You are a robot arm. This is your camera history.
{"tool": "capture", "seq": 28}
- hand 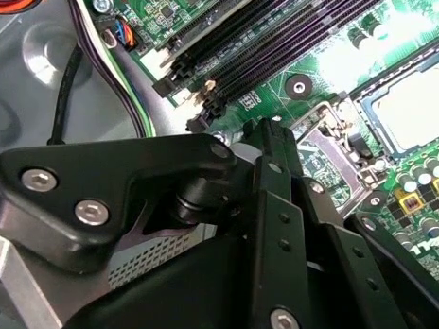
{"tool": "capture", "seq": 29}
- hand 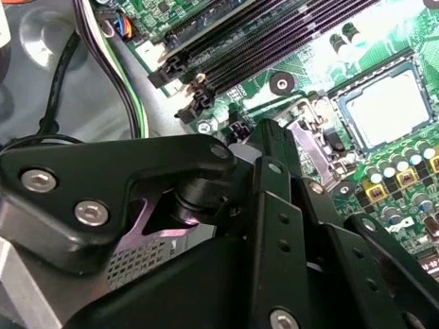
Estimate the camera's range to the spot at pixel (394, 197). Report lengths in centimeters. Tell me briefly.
21.2 cm from the camera.

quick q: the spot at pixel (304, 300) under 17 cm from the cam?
yes

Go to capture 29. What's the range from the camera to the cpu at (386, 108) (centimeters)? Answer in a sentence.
It's 17.3 cm away.

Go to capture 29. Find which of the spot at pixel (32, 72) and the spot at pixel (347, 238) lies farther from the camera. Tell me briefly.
Farther: the spot at pixel (32, 72)

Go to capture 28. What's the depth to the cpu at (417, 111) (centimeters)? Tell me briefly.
Roughly 15.8 cm from the viewpoint.

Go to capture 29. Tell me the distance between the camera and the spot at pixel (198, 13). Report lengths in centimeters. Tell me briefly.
15.2 cm or so.

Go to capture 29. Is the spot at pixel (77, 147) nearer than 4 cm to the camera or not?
no

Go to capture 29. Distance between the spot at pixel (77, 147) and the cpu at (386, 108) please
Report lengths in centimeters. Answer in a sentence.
I get 14.2 cm.

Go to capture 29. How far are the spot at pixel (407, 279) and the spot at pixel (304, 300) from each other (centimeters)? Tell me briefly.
Straight line: 4.6 cm.

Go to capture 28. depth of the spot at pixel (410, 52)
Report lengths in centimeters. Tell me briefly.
Approximately 15.2 cm.

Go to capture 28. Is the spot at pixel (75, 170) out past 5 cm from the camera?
yes

